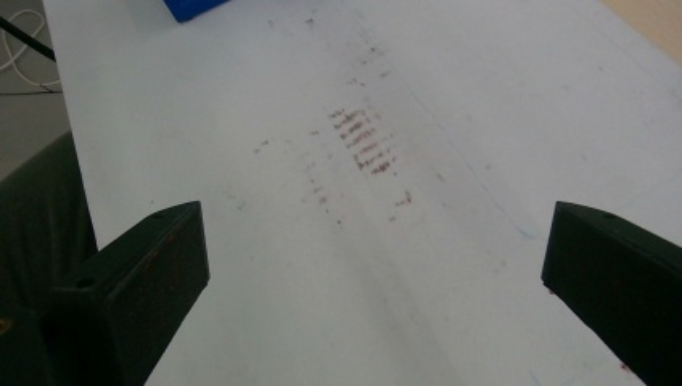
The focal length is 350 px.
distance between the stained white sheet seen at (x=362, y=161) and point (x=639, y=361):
23.3 centimetres
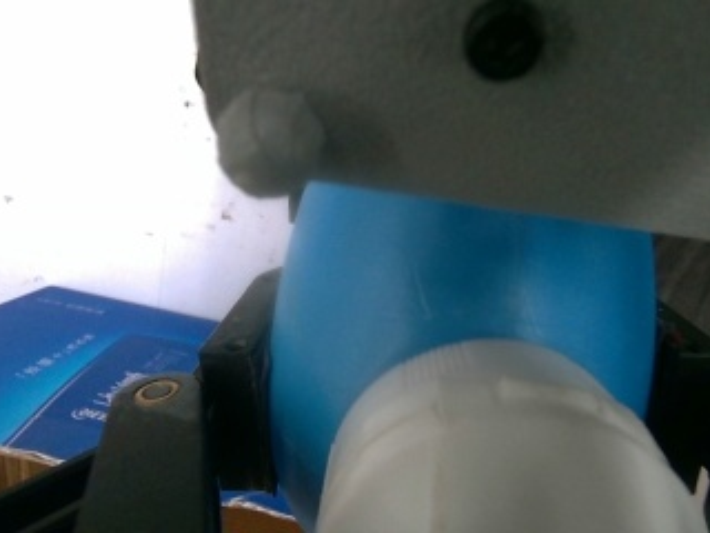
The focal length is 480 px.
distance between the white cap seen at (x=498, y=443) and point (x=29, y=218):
39.7 centimetres
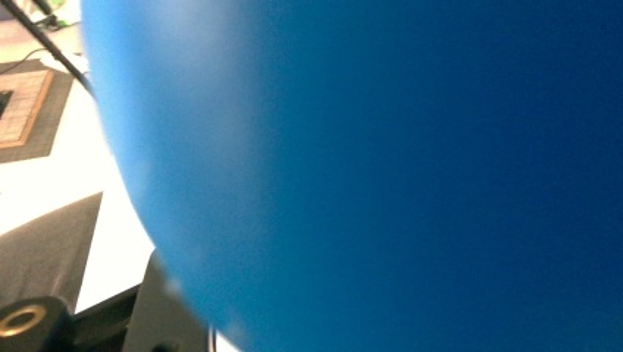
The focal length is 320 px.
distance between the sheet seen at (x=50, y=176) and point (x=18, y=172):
12.8 centimetres
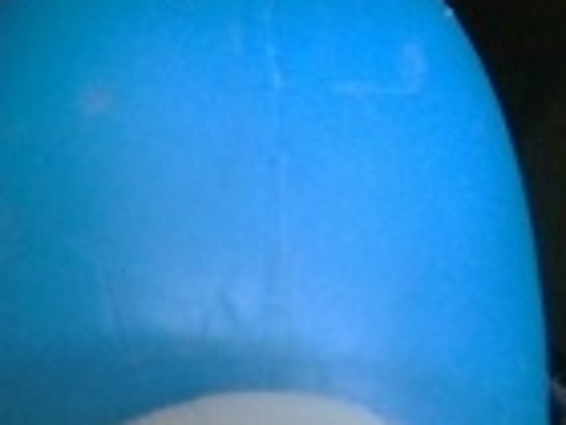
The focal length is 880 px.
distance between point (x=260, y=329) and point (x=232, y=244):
0.7 centimetres
